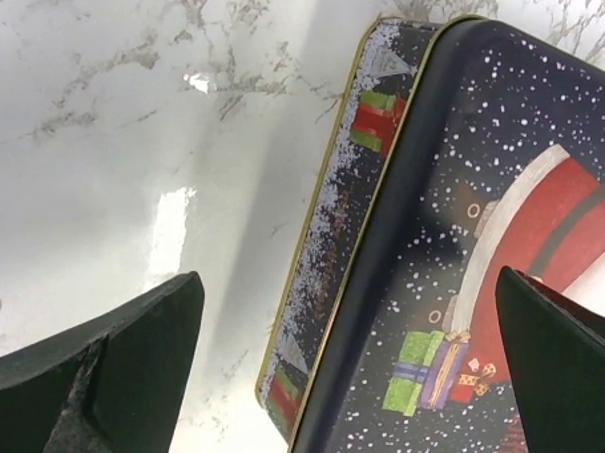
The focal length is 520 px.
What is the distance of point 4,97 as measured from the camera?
14.1 cm

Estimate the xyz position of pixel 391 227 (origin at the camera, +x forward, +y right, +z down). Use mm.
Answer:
(150, 26, 0)

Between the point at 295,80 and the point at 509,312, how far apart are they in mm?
102

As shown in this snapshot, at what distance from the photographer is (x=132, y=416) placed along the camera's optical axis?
10.7cm

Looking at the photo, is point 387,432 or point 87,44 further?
point 387,432

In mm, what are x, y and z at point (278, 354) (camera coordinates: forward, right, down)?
(204, -9, 49)

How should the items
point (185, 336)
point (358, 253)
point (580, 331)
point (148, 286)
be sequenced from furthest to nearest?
point (148, 286) → point (358, 253) → point (185, 336) → point (580, 331)

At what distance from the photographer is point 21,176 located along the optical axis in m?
0.150

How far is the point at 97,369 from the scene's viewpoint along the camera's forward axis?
0.306ft

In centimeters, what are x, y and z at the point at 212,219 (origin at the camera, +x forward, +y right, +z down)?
(18.2, -3.1, -0.2)

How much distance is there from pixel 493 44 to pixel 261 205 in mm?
95

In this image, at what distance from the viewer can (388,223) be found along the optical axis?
5.92 inches

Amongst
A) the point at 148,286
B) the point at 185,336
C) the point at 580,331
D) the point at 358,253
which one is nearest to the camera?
the point at 580,331

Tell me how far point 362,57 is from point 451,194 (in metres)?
0.065

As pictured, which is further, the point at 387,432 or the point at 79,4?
the point at 387,432

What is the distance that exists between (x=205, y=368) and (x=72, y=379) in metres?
0.123

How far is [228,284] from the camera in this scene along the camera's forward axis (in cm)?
19.5

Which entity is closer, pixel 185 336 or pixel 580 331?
pixel 580 331

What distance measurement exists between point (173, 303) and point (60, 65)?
0.235 ft

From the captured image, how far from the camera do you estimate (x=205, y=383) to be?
208 mm

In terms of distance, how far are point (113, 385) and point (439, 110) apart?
0.342ft

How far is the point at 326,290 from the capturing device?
17.6cm

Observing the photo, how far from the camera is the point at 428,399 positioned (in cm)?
17.1
